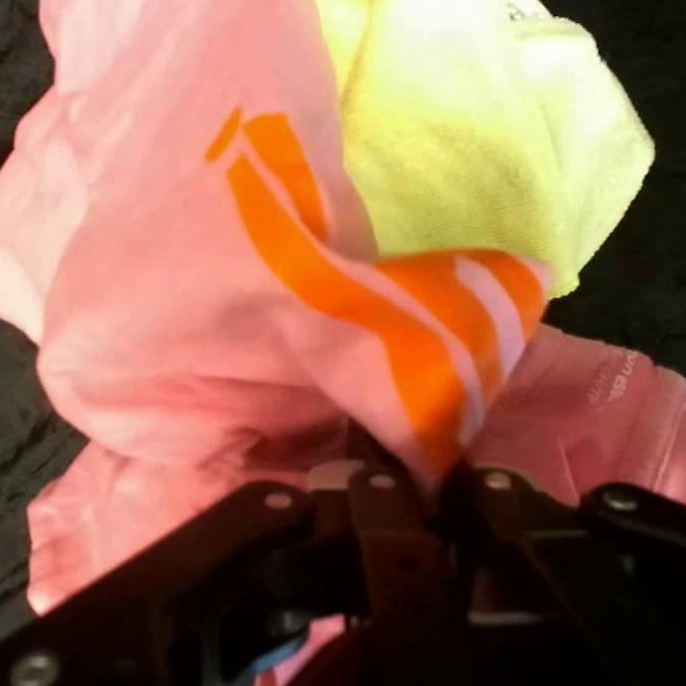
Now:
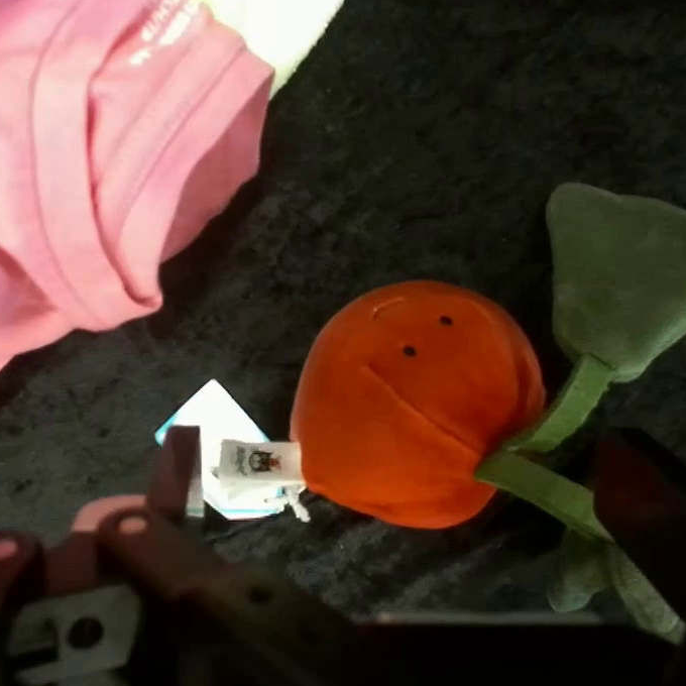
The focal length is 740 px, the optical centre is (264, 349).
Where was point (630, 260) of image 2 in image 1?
out of view
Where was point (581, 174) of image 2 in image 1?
out of view
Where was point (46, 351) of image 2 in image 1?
hidden
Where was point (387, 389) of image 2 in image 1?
out of view
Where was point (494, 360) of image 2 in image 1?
out of view
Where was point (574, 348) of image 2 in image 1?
out of view
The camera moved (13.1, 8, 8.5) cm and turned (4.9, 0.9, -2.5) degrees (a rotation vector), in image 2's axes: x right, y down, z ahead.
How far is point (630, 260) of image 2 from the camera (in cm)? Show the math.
In image 1: out of view, so can't triangulate
Depth ≈ 22.6 cm
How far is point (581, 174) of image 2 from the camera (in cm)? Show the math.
In image 1: out of view, so can't triangulate
Depth ≈ 25.8 cm
